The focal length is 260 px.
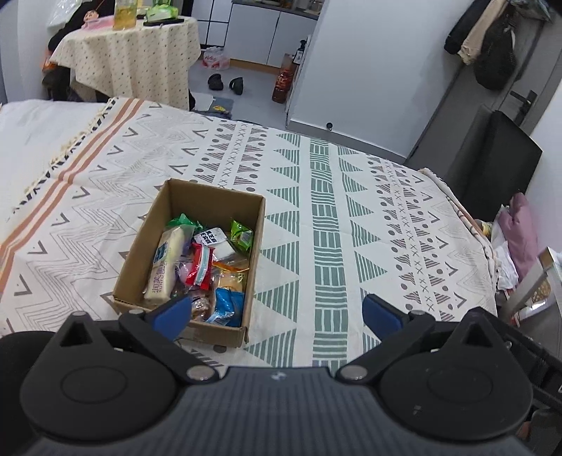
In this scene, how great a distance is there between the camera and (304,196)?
0.569 meters

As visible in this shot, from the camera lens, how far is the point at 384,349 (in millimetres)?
69

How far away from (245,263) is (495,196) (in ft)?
2.987

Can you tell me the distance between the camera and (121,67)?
2.039 ft

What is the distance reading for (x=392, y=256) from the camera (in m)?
0.512

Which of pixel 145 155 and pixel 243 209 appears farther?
pixel 145 155

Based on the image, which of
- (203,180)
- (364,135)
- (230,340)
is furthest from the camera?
(364,135)

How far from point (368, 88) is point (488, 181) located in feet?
3.437

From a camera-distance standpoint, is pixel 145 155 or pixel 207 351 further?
pixel 145 155

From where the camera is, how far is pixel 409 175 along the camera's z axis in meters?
0.740

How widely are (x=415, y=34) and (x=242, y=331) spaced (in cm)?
173.6

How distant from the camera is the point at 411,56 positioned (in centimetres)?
116.8

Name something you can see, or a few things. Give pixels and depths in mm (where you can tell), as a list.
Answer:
- patterned bed cover [330, 218]: 542 mm
- open cardboard box [211, 198]: 382 mm
- black chair [499, 161]

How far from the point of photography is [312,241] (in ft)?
1.602

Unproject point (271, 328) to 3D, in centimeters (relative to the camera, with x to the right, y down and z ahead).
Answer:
(-0.9, 13.8, 36.0)

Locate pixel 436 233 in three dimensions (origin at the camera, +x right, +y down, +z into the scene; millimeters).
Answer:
(416, 1, 594)

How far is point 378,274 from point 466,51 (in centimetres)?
137.0

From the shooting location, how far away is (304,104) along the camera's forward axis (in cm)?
156.1
